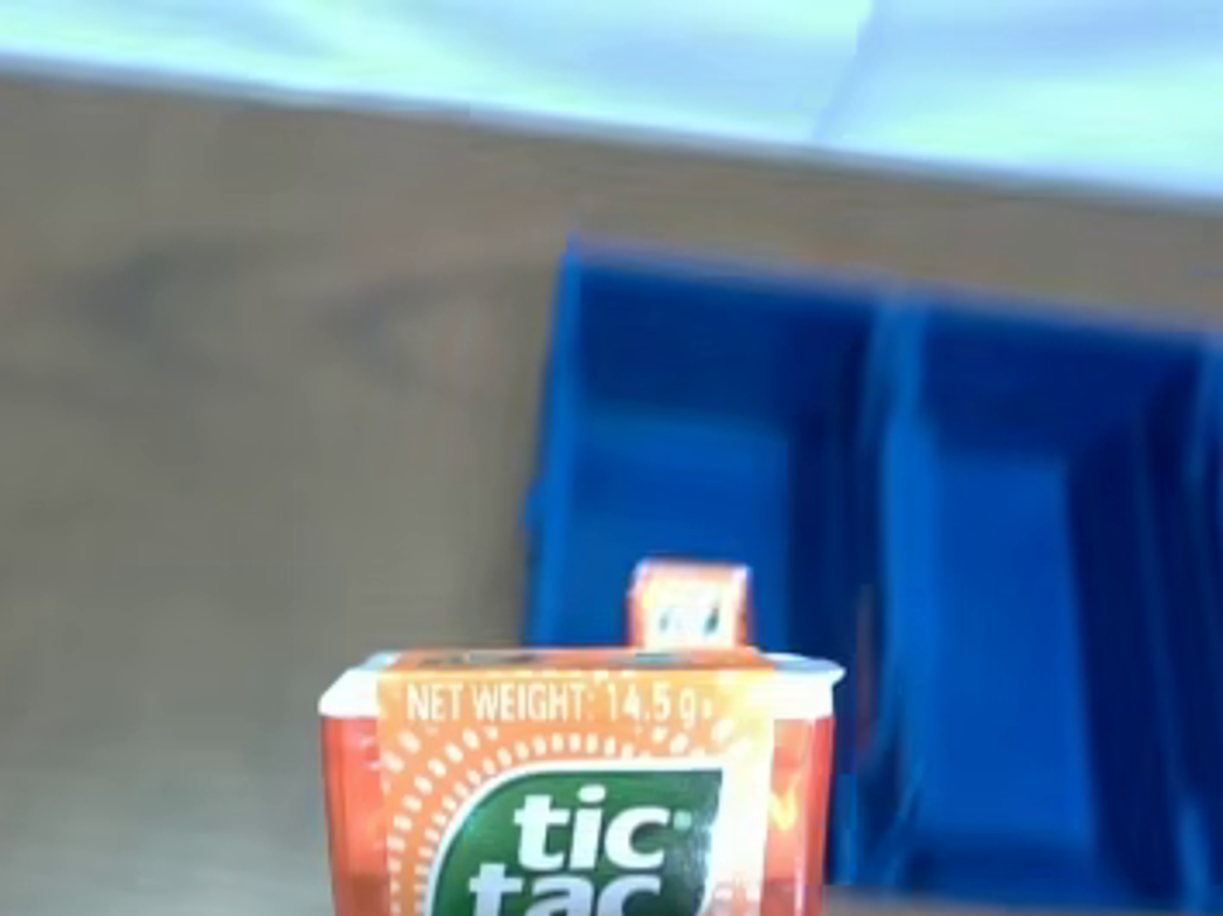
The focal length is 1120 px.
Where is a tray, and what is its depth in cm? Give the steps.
Pixel: (1176, 565)
Opposite edges: (1063, 907), (1136, 327)
Apparent size = √((1136 − 1063)² + (907 − 327)²) = 585 px
Real size ≈ 16.9 cm
Distance from the camera = focal length × real size / apparent size = 1120 × 16.9 / 585 = 32.4 cm
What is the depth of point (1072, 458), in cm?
38.4
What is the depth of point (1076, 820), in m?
0.357
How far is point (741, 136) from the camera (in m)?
0.425
